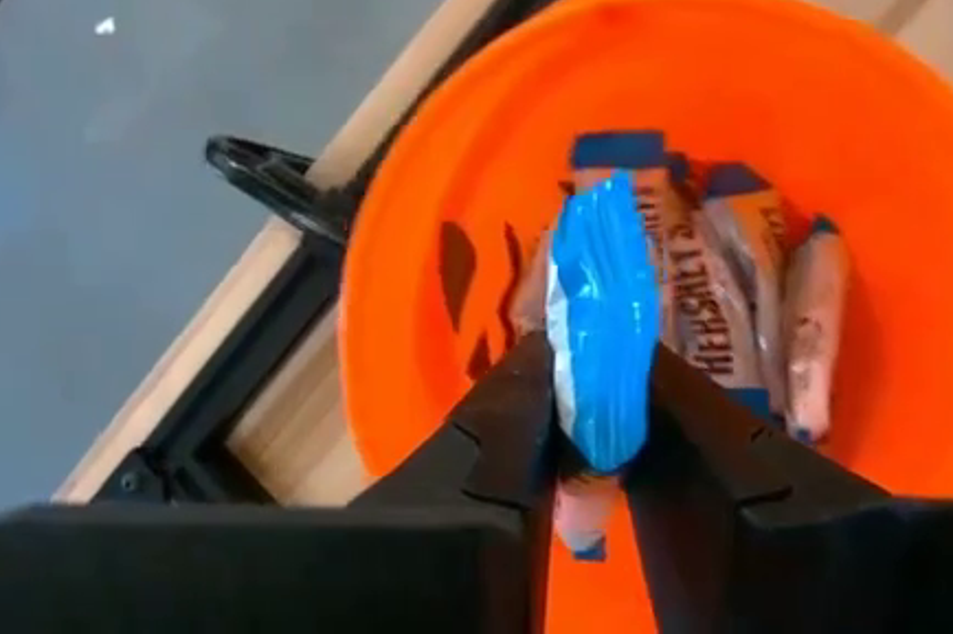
- how far up or down should you move the gripper, in its own frame, to line up on the blue-wrapped candy located at (607, 332) (metres)? Roughly is fine. Answer in a sentence.
- The vertical component of the blue-wrapped candy located at (607, 332)'s offset from the gripper axis, in the wrist image, is 0.02 m up.
